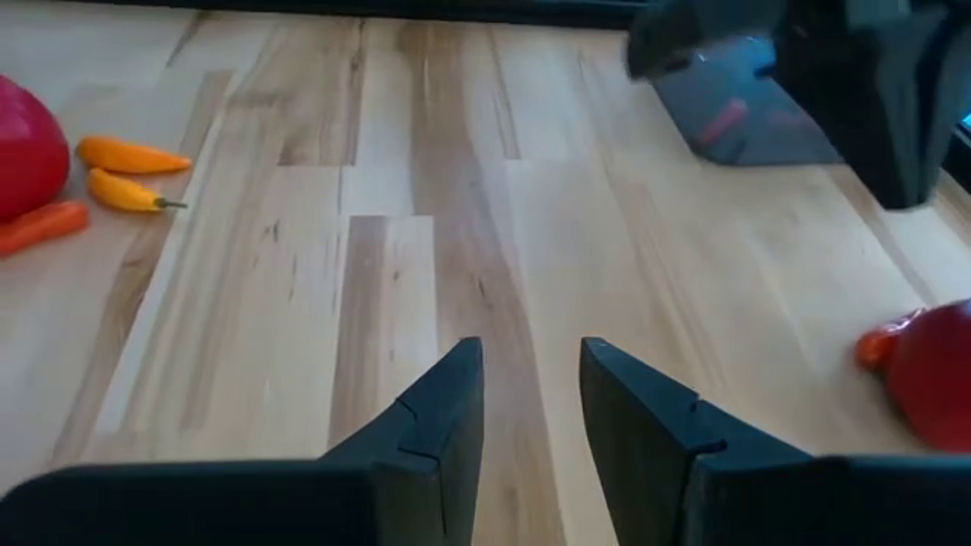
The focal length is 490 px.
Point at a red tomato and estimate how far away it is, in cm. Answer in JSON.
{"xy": [929, 364], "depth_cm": 20.4}
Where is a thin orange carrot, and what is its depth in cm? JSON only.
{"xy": [119, 156], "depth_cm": 25.8}
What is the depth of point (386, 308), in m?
0.231
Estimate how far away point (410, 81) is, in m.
0.348
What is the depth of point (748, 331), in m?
0.245
